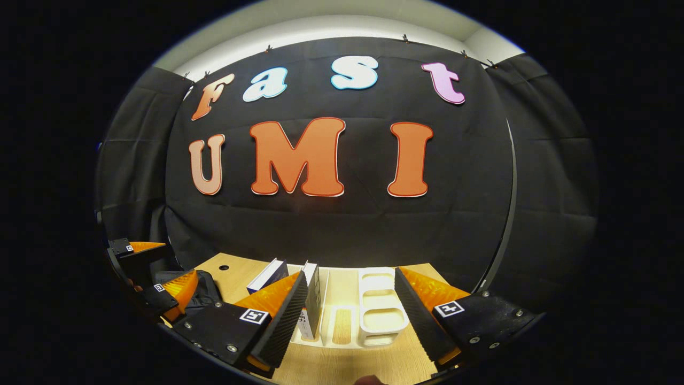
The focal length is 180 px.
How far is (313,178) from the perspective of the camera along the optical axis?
598 millimetres

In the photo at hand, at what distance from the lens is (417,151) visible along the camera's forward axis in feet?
1.849

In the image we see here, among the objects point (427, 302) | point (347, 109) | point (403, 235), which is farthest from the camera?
point (403, 235)

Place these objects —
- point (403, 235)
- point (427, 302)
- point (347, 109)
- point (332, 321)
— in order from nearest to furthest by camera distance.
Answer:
point (427, 302) → point (332, 321) → point (347, 109) → point (403, 235)

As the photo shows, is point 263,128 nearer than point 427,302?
No

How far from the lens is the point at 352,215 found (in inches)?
25.28

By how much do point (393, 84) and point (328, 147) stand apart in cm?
39.4

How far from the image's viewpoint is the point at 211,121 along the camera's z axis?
558 millimetres

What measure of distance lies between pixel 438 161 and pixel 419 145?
0.107 m

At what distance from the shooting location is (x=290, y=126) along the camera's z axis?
1.832 feet

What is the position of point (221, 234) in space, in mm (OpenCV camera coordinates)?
(-615, 211, 701)

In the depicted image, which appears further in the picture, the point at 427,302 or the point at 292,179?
the point at 292,179

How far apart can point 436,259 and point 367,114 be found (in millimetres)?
774

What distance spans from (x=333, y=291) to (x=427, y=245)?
1.544 feet

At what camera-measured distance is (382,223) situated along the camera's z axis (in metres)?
0.650

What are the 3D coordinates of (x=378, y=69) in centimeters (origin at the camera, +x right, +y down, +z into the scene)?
(14.1, -58.6, 50.1)

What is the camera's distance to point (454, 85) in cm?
48.3

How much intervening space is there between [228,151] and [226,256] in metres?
0.621

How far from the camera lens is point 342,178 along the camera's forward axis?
597 mm

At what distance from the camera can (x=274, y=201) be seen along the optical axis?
63.6cm

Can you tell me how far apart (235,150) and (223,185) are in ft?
0.609

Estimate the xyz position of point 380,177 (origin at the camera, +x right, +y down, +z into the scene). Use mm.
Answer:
(132, -81, 594)

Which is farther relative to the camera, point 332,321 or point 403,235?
point 403,235
